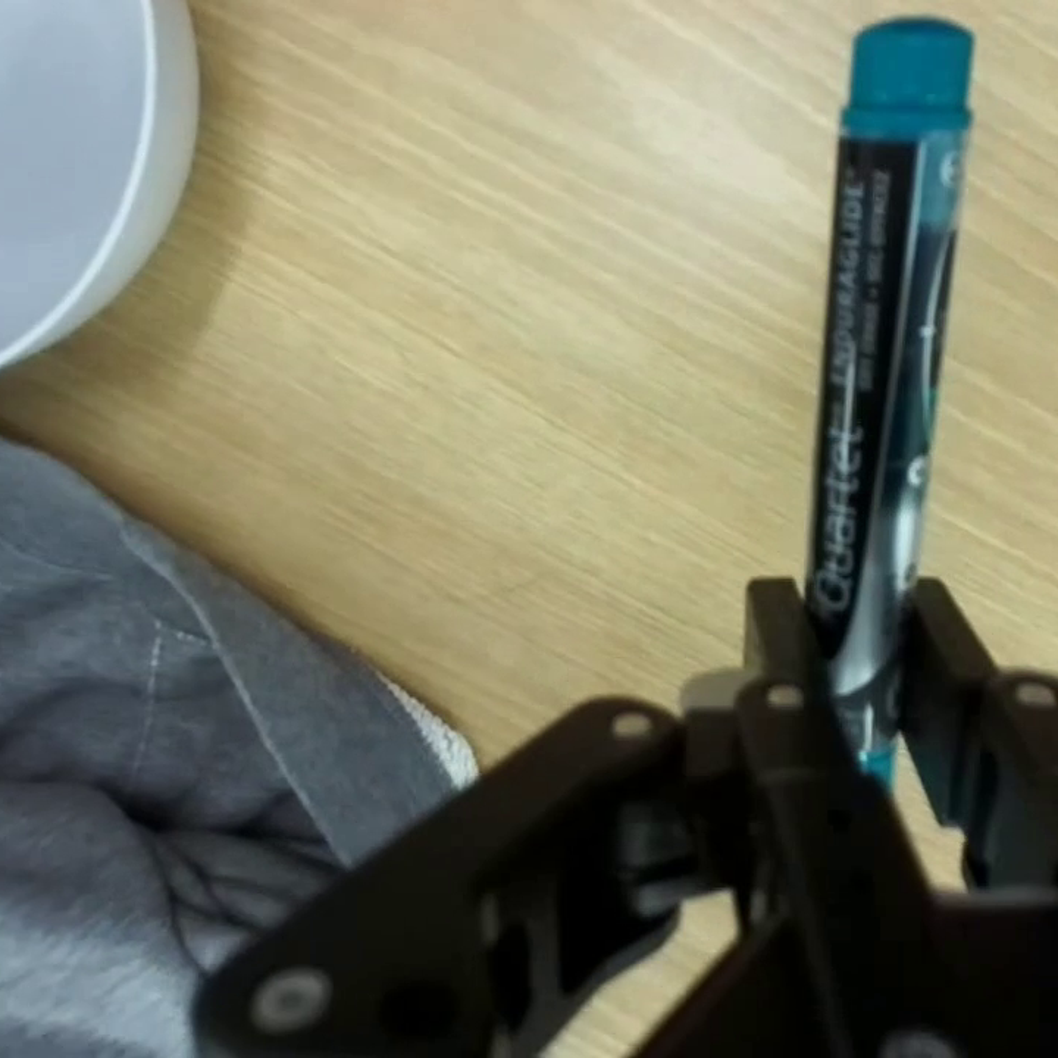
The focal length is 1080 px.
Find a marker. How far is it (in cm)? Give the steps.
Location: (882, 338)
Edges: (822, 389), (933, 402)
Size in pixels = sqrt((933 - 822)**2 + (402 - 389)**2) = 112 px
Real size ~ 1.4 cm
Depth = focal length * real size / size in pixels = 1080 * 1.4 / 112 = 13.5 cm
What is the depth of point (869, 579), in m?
0.147
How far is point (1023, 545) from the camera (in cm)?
31.5
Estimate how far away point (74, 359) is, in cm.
32.9
